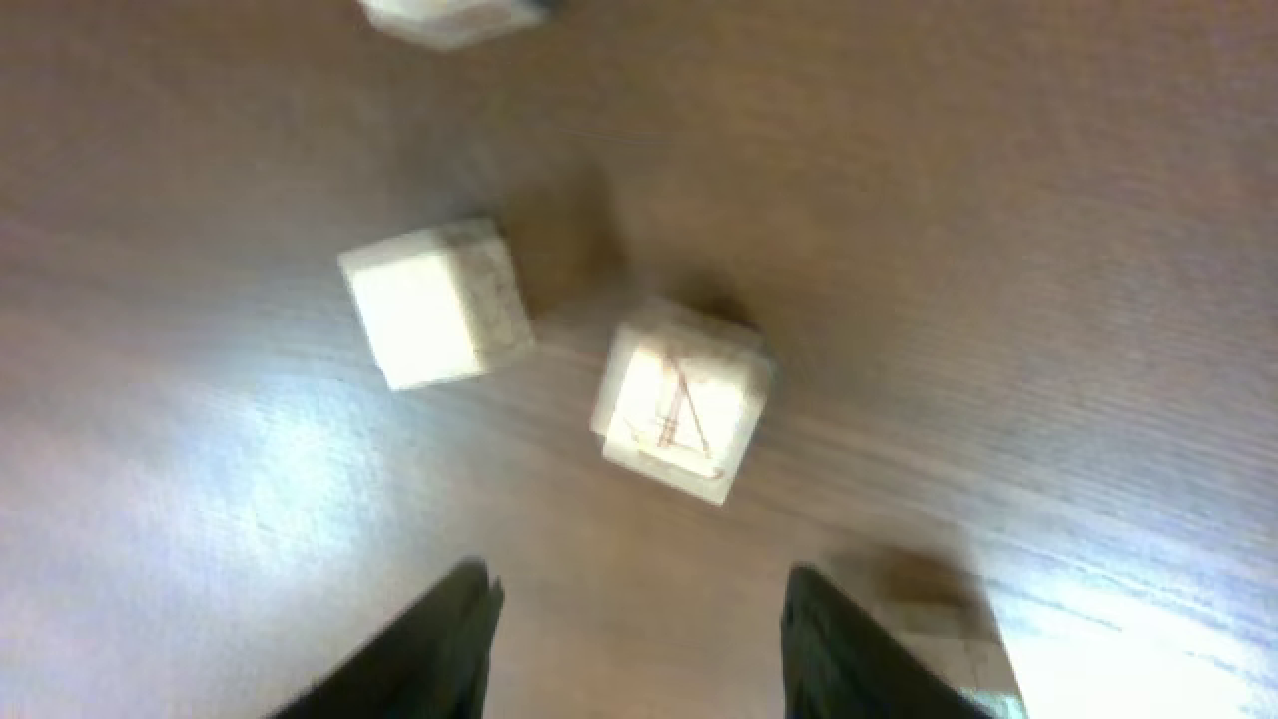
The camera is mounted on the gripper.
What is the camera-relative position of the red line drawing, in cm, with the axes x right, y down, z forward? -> (1.1, 0.9, 14.1)
